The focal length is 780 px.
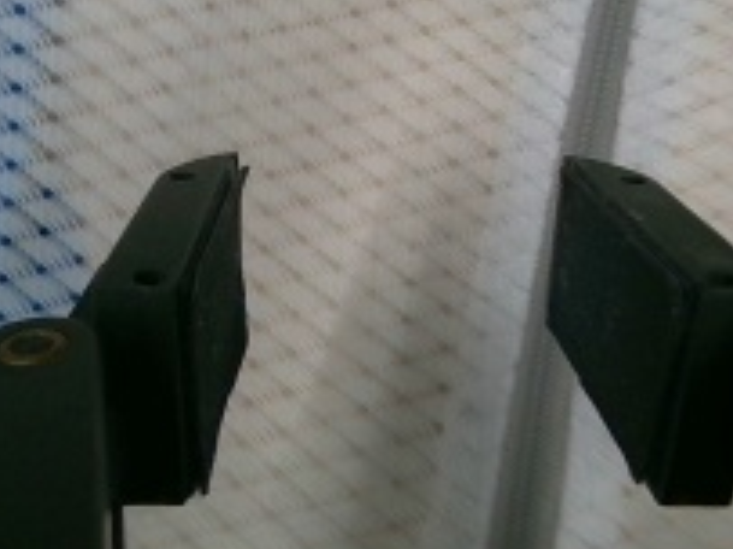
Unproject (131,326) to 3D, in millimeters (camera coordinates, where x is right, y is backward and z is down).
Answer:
(-23, -76, 5)

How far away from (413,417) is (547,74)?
0.212ft

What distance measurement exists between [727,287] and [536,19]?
0.254ft

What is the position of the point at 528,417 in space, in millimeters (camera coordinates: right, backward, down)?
(27, -132, 23)

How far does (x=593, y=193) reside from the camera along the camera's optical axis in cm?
10.0

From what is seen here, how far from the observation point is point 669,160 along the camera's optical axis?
0.136 m

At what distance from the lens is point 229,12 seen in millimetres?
140

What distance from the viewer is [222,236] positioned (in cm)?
9.2

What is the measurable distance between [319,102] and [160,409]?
0.245ft

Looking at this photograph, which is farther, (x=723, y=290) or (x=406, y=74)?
(x=406, y=74)

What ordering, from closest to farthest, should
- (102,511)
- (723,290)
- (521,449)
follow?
(102,511) < (723,290) < (521,449)

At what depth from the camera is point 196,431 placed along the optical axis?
8.1 cm

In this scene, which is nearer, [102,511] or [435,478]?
[102,511]

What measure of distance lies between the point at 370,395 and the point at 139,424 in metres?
0.059

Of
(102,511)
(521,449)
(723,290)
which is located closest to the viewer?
(102,511)

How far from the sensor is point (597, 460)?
0.429ft

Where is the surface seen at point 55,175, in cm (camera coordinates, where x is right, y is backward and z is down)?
(-5.7, -14.1, -1.8)

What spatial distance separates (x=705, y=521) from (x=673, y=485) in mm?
52

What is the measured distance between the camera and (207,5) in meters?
0.140

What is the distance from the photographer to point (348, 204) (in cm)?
13.7

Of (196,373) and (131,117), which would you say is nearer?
(196,373)

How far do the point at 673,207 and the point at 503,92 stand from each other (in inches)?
2.02

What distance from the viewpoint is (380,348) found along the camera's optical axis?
0.135 meters
